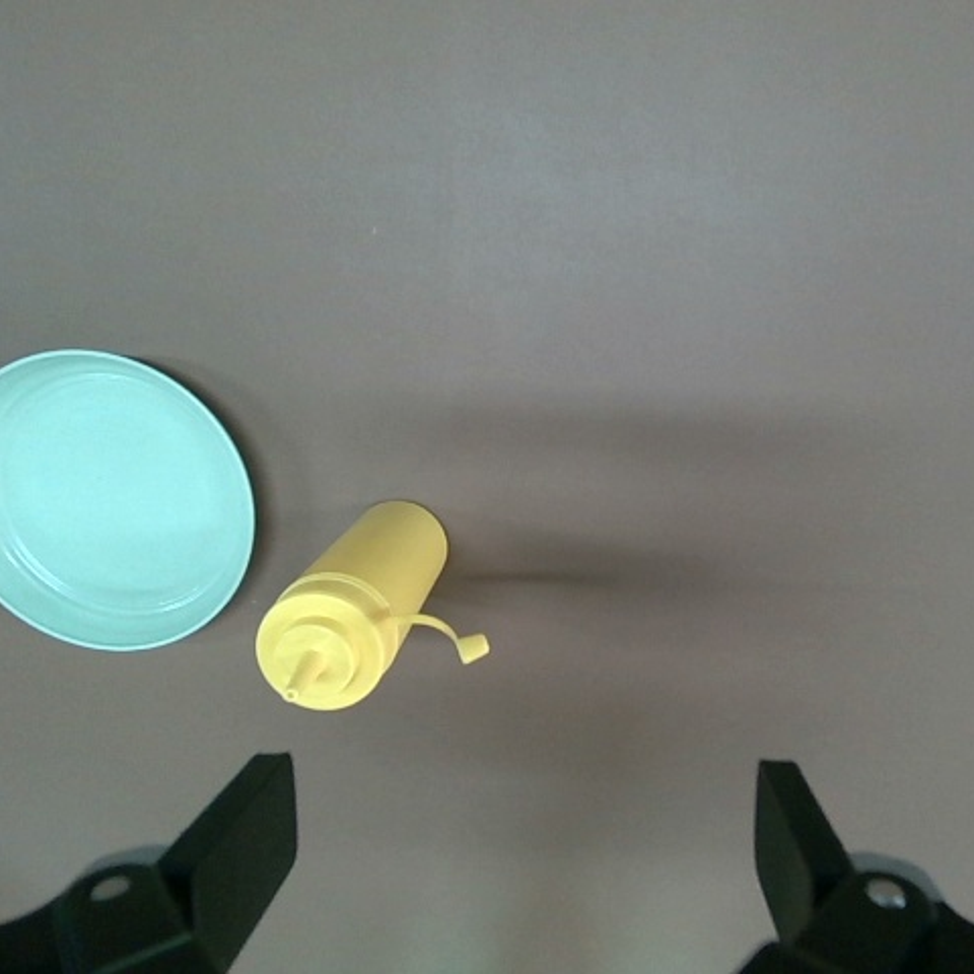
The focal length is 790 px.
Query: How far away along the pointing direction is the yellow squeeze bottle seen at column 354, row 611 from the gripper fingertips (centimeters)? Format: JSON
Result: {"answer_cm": 20.1}
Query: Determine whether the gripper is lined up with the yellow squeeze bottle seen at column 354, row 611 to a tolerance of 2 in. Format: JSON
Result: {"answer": false}
